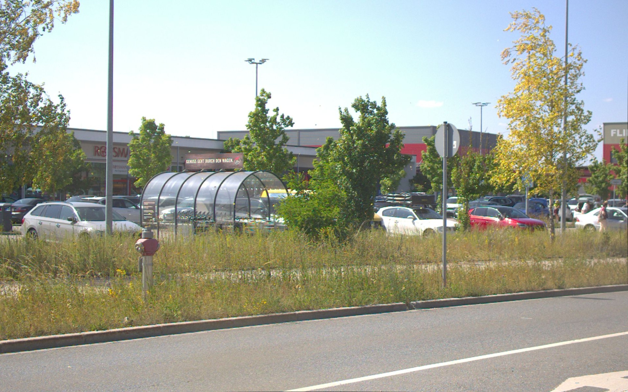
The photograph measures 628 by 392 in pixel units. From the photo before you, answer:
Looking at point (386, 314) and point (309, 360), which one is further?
point (386, 314)

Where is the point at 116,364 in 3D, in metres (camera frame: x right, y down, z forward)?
(-1.74, 1.52, 9.98)

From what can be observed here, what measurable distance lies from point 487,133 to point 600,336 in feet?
87.0

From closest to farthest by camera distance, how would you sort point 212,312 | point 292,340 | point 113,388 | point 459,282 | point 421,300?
point 113,388 < point 292,340 < point 212,312 < point 421,300 < point 459,282

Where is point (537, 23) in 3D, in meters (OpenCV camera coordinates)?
(6.50, -4.83, 32.25)

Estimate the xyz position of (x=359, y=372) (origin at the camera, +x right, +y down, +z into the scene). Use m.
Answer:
(0.41, 1.54, 9.63)

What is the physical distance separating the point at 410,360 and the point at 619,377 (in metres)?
1.94

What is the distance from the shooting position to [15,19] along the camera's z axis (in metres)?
19.9

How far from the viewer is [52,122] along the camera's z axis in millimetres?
20274

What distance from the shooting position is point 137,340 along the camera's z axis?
11.8 meters

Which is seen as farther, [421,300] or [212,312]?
[421,300]

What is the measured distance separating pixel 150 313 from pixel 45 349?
212 cm

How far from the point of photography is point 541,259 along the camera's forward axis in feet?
76.0

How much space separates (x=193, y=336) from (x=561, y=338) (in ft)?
13.0

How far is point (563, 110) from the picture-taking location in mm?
32293

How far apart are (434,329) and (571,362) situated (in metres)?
2.85

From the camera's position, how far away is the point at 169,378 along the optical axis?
923 cm

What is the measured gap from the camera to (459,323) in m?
13.6

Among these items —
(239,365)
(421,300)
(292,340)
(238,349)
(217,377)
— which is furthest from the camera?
(421,300)

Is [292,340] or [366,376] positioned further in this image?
[292,340]

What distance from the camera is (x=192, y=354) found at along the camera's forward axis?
10618 mm

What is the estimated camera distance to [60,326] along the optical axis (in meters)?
11.9

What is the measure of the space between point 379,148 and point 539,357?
78.8ft
